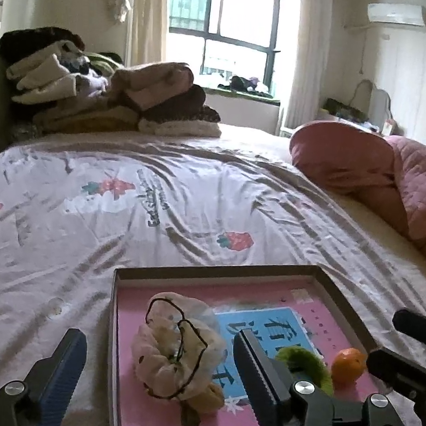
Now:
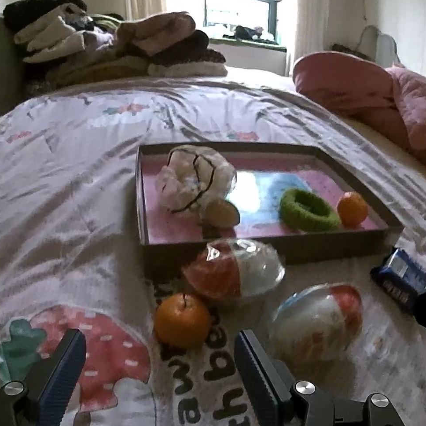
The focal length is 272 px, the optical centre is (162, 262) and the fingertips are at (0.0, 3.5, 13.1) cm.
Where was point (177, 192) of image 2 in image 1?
[157, 371]
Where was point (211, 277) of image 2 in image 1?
out of view
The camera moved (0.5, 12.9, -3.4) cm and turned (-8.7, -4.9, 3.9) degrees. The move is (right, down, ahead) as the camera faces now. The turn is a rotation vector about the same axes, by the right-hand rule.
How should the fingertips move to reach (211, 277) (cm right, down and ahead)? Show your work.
Match in image 1: out of view, so can't triangulate
Depth by eye ≈ 18.1 cm
Right of the camera = (x - centre x) · depth / focal length = (211 - 162) · 18.1 / 272 = 3.3 cm
Down from the camera = (y - centre y) · depth / focal length = (277 - 262) · 18.1 / 272 = 1.0 cm
From the fingertips = (right, down, depth) - fingertips = (3.3, 1.0, 18.1) - (0.0, 3.5, 13.1) = (3.3, -2.5, 5.0) cm
Between the fingers? no
